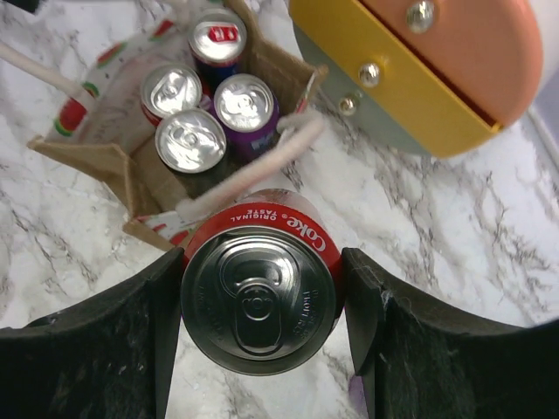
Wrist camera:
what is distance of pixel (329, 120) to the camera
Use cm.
I'd say 44.5 centimetres.
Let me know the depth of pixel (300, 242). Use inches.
4.6 inches, roughly.
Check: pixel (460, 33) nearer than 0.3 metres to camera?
Yes
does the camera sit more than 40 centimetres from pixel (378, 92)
No
